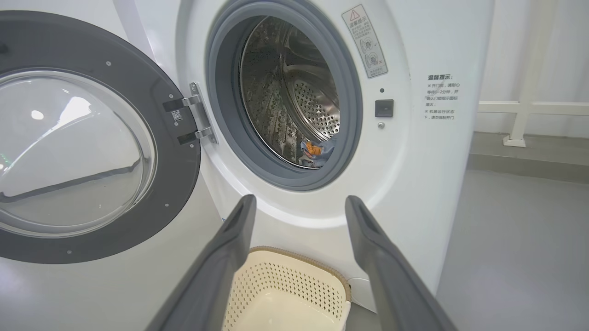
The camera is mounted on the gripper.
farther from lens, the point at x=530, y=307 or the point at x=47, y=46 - the point at x=530, y=307
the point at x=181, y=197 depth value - 53.8 cm
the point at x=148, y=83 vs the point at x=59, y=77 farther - the point at x=148, y=83
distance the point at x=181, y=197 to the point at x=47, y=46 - 34.4 cm
